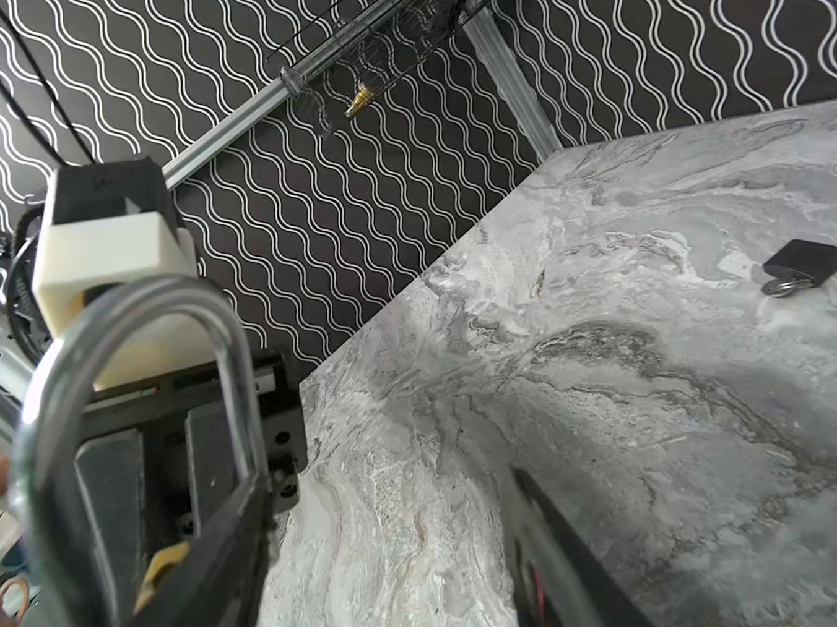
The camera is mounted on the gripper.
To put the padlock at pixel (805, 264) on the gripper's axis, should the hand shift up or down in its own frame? down
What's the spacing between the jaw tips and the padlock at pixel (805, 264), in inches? 13.3 in
